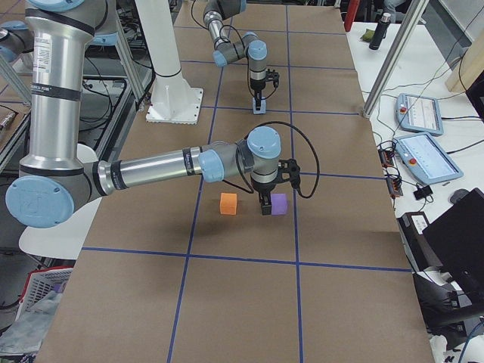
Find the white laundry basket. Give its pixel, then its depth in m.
(38, 283), 1.619 m
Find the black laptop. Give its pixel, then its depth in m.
(457, 238), 0.867 m
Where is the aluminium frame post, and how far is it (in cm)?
(414, 13), 101.9 cm
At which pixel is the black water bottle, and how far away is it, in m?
(378, 35), 1.928 m
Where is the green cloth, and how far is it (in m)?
(369, 33), 2.029 m
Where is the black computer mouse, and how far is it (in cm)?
(457, 194), 125.7 cm
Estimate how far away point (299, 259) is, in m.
1.009
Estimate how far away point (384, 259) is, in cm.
101.0
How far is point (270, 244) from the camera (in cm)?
104.1
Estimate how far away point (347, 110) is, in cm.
146.4
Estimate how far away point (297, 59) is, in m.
1.728
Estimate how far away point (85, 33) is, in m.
0.548
